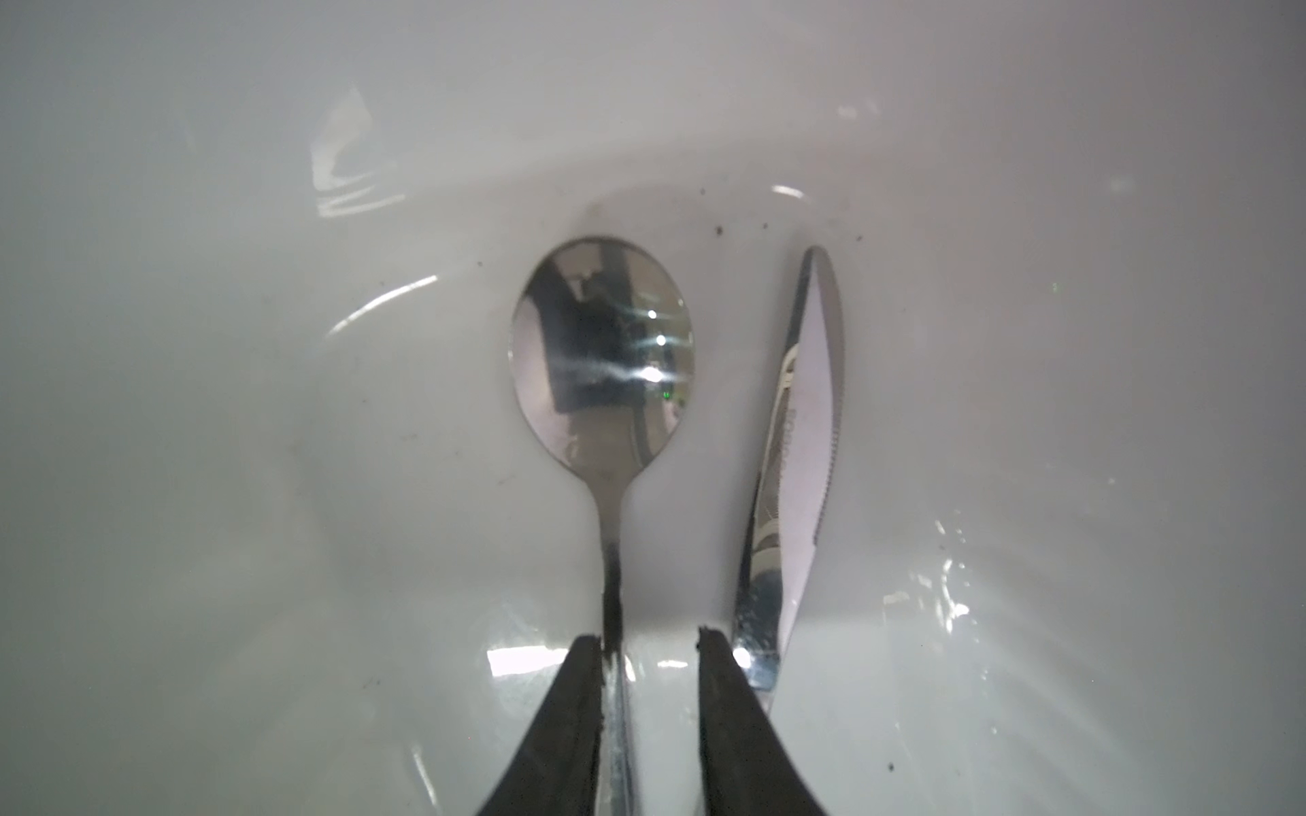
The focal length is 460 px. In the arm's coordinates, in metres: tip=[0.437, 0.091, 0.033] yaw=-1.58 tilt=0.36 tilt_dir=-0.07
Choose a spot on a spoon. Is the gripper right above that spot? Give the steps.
Spoon: at (602, 352)
Spot straight below the gripper: (638, 624)
Error right in the image ≈ -0.008 m
Error up in the image ≈ 0.058 m
Image right, in the arm's axes = (cos(yaw), sin(yaw)) = (cos(-1.58), sin(-1.58)) = (-0.009, -1.000)
Image up, in the arm's axes = (-sin(yaw), cos(yaw)) = (1.000, -0.009)
Move = error right · image right + error up · image up = -0.008 · (-0.009, -1.000) + 0.058 · (1.000, -0.009) = (0.058, 0.007) m
New position = tip + move = (0.437, 0.091) + (0.058, 0.007) = (0.495, 0.098) m
Distance to move = √(0.058² + 0.007²) = 0.058 m
Lined up (within 0.02 m)? 0.058 ≥ 0.02, so no
